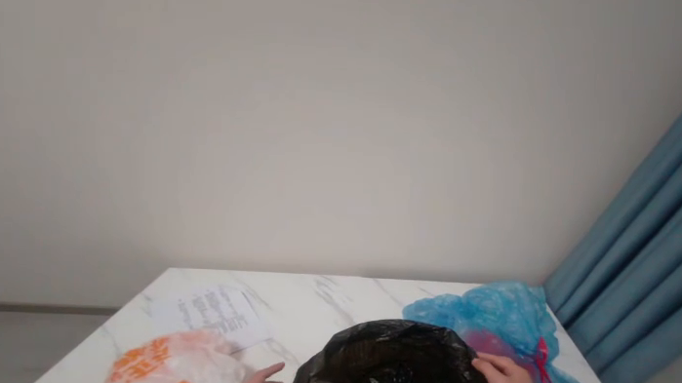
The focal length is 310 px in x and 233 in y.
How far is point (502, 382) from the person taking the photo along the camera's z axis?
291mm

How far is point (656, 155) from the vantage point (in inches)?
23.47

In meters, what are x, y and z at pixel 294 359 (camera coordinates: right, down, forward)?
(-0.119, 0.510, 0.629)

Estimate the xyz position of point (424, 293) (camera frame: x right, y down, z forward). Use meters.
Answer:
(0.249, 0.405, 0.844)

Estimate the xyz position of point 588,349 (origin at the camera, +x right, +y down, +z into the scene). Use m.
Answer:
(0.665, 0.542, 0.615)

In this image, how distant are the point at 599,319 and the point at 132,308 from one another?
1.23 meters

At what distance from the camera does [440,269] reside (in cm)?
174.1

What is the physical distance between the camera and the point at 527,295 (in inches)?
26.77

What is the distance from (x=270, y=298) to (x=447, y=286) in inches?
21.56

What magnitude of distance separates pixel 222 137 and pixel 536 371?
1.90 m

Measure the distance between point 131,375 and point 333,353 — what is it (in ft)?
1.18

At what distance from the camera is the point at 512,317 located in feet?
1.99

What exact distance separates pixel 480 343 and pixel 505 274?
1274 mm

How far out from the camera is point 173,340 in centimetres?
55.0

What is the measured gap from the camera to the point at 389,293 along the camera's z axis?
85.5 centimetres

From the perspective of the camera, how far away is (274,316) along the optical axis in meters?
0.78

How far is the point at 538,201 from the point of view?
1.67 meters

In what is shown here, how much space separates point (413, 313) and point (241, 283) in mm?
537
